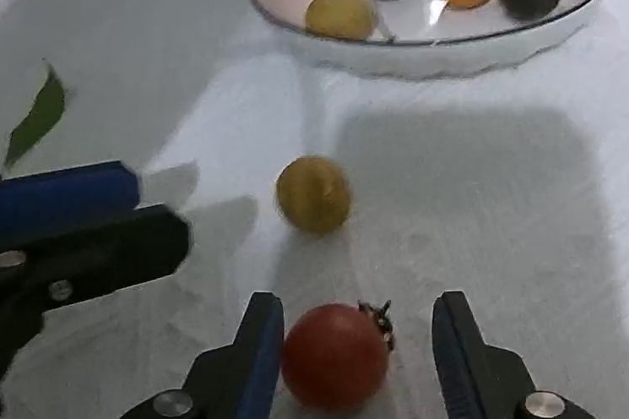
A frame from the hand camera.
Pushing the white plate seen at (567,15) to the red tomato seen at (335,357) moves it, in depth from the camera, closer
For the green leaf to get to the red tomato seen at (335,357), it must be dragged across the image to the right.
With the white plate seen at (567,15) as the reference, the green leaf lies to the left in the picture.
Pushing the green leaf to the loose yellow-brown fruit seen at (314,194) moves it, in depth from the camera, closer
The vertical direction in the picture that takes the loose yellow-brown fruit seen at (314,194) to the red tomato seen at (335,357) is down.
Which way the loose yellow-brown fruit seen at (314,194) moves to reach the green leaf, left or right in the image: left.
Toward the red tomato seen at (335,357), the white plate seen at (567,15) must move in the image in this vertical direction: down.
